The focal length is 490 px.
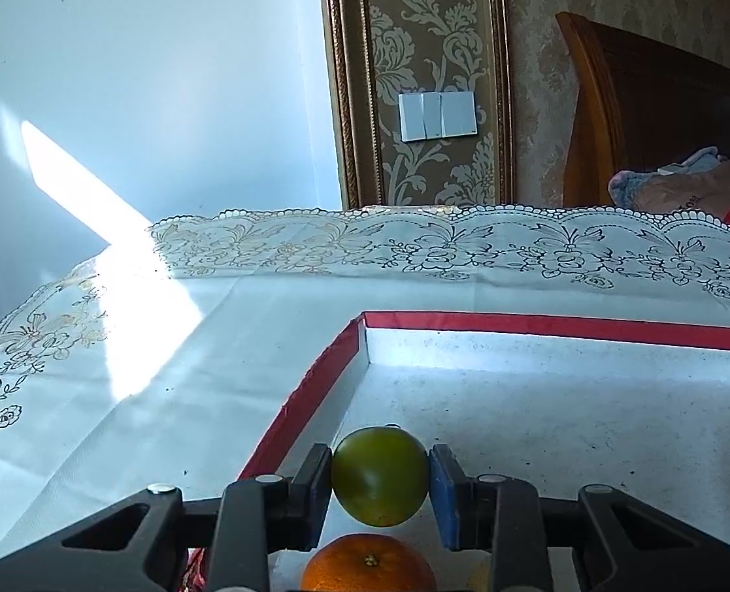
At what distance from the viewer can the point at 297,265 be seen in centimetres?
46.1

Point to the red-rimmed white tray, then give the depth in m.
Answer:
[581,327], 0.255 m

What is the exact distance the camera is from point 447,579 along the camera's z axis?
6.05 inches

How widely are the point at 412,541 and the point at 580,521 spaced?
0.105 meters

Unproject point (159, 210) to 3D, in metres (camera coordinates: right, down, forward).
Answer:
(-0.349, -0.151, 0.776)

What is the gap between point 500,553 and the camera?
70mm

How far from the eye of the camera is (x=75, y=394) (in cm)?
28.7

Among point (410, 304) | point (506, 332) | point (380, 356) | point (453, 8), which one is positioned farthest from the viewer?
point (453, 8)

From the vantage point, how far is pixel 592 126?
1043 millimetres

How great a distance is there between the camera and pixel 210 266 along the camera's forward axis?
487 mm

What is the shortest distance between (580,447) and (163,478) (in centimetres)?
20.3

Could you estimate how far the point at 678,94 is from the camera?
3.940 feet

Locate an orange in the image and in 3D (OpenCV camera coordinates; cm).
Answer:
(369, 565), at (0.1, 7.9, 12.9)

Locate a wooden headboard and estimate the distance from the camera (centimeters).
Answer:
(660, 119), 113.9 centimeters

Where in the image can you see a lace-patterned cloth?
[59, 401]

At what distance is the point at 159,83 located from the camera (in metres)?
0.697

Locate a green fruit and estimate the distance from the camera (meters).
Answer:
[380,476], 0.141 meters

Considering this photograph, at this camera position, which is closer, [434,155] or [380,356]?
[380,356]

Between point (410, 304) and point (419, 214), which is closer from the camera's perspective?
point (410, 304)

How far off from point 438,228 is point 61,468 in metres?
0.422

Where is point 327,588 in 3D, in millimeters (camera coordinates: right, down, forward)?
(-12, 86, 126)

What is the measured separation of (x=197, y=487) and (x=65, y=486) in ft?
0.264
